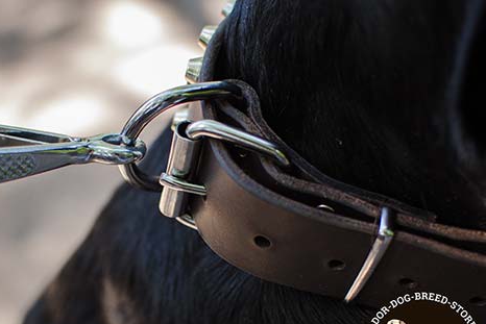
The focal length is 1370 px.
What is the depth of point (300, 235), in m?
0.52
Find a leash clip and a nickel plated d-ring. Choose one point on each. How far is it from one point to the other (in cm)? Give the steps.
Leash clip: pixel (23, 153), depth ≈ 52.5 cm
Nickel plated d-ring: pixel (156, 110), depth ≈ 54.1 cm
Offset across the image ≈ 5.4 cm
Depth offset = 54.1 - 52.5 = 1.6 cm
Total distance = sqrt(offset across the image^2 + depth offset^2) = sqrt(5.4^2 + 1.6^2) = 5.6 cm
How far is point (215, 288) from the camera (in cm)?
60.8
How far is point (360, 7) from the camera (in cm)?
48.4
